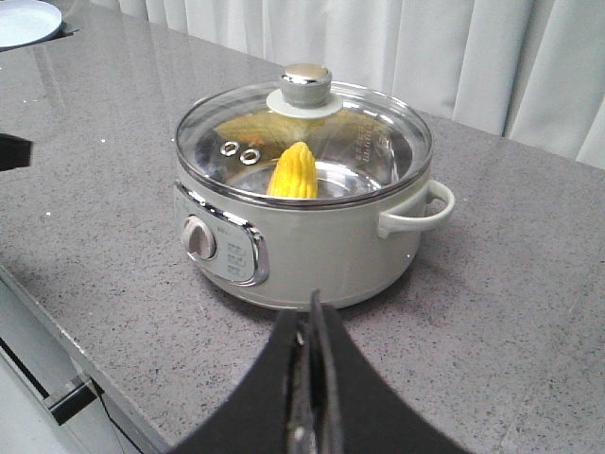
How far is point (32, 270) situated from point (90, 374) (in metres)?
0.143

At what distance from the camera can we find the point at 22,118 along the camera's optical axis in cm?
75.7

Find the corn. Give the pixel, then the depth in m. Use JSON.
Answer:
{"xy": [294, 171], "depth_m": 0.465}

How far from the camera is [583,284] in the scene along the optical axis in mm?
475

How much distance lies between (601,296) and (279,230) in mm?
338

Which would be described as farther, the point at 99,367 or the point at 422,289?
the point at 422,289

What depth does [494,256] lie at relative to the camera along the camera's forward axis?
50.7 cm

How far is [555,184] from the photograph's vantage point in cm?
62.1

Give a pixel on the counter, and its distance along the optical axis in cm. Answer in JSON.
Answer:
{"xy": [510, 284], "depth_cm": 47.4}

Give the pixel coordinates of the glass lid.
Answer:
(302, 142)

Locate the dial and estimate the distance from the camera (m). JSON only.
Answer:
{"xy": [198, 237], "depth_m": 0.391}

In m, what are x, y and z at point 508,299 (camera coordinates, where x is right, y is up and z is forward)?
(0.203, -0.081, 0.458)

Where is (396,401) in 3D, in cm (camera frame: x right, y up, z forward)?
(1.5, -2.9, 7.4)

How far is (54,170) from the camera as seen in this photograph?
634 mm

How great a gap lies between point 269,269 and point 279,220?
5.0 cm

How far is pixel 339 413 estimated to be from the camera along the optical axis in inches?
2.78

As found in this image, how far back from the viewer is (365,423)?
68mm

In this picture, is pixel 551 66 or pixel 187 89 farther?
pixel 187 89

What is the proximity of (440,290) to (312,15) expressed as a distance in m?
0.598

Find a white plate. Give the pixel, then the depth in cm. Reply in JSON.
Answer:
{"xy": [24, 21], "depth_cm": 111.9}

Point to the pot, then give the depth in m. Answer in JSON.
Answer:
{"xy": [312, 236], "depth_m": 0.358}

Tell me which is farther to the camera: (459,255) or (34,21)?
(34,21)

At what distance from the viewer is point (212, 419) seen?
7.0cm
